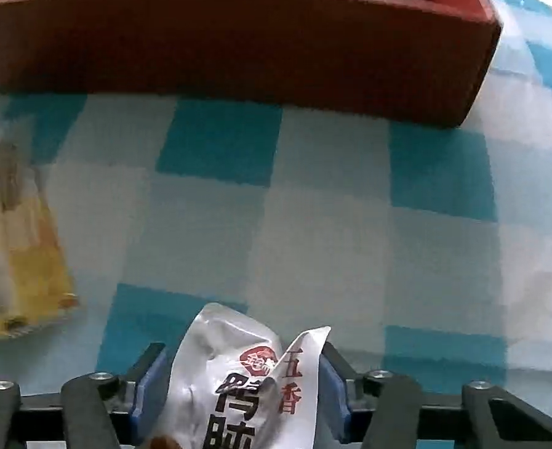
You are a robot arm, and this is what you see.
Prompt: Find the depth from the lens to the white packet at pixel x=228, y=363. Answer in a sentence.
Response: I'd estimate 12.9 cm.

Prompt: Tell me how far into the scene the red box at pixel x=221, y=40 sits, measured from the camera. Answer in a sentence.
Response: The depth is 20.3 cm.

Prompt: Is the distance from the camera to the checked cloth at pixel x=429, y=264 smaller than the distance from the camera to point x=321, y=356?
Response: nope

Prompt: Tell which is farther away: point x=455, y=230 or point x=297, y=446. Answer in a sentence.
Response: Point x=455, y=230 is the farther one.

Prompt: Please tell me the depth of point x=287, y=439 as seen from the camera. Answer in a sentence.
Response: I'd estimate 11.9 cm.

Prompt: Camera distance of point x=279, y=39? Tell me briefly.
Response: Estimated at 19.9 cm.

